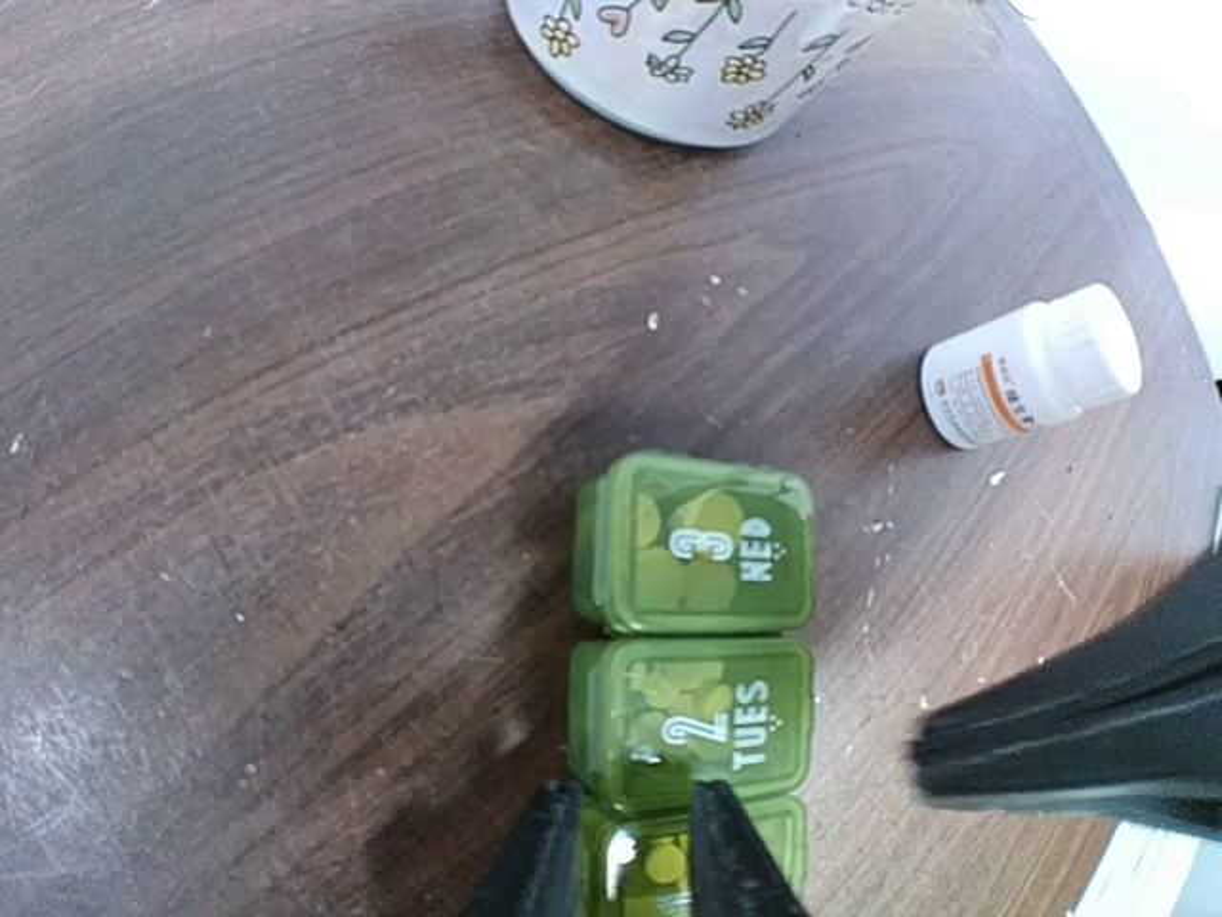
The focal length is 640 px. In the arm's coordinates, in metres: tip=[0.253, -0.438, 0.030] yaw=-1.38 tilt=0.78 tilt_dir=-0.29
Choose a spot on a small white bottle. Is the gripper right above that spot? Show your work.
Small white bottle: pixel (1041, 363)
Spot straight below the gripper: (635, 811)
Error right in the picture: about 0.101 m
Error up in the picture: about 0.090 m
Picture right, in the arm's axes = (cos(yaw), sin(yaw)) = (cos(-1.38), sin(-1.38)) = (0.190, -0.982)
Picture up, in the arm's axes = (-sin(yaw), cos(yaw)) = (0.982, 0.190)
Move = error right * picture right + error up * picture up = 0.101 * (0.190, -0.982) + 0.090 * (0.982, 0.190) = (0.108, -0.082) m
Target = tip + move = (0.253, -0.438) + (0.108, -0.082) = (0.361, -0.520) m
Distance to move = sqrt(0.108^2 + (-0.082)^2) = 0.136 m
Lined up (within 0.02 m)? 0.136 >= 0.02, so no
